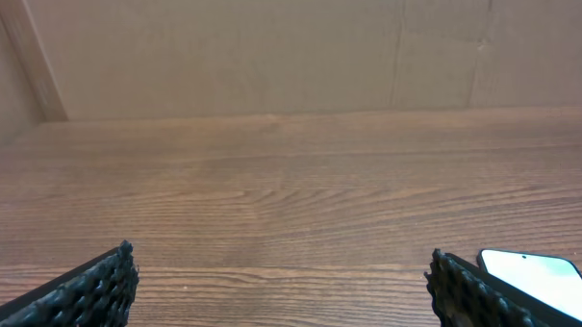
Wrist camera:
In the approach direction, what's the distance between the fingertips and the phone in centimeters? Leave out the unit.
12.5
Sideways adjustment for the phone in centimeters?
right by 22.6
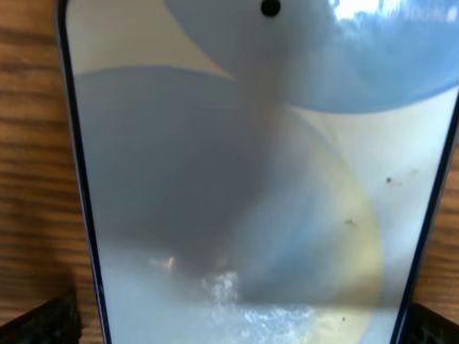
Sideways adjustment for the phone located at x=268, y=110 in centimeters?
right by 0.6
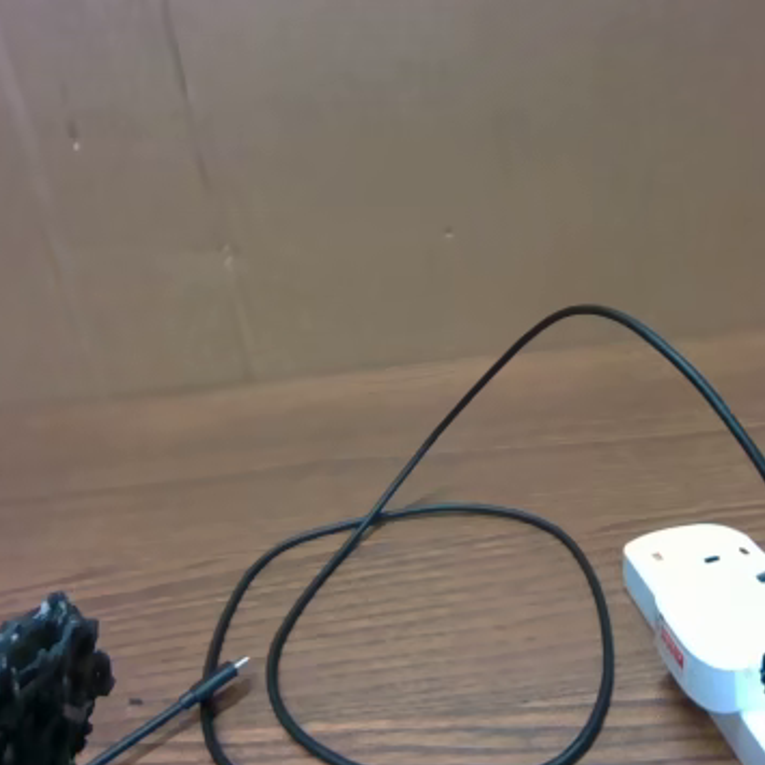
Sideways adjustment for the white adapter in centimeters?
right by 10.0
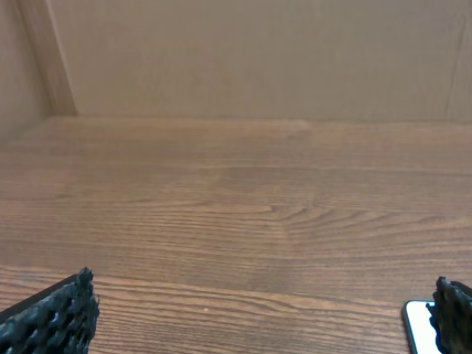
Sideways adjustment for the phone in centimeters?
right by 11.3
